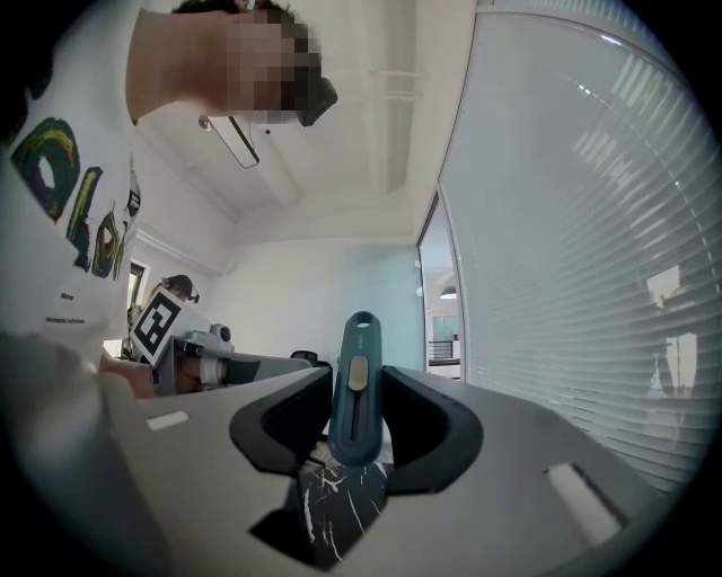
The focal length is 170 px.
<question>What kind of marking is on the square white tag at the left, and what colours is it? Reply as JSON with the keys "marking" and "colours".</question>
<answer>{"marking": "blocky square marker pattern", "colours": ["black", "white"]}</answer>
<question>By how much does the camera's distance to the spot at (234,267) exceed its distance to the spot at (394,307), in centimetres?</question>
<answer>48 cm.</answer>
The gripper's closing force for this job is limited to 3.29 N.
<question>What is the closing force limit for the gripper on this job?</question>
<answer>The closing force limit is 3.29 N.</answer>
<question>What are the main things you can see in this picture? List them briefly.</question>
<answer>Utility knife, gripper jaws, people, window blinds, ceiling light</answer>
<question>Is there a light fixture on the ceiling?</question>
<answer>Yes, there is.</answer>
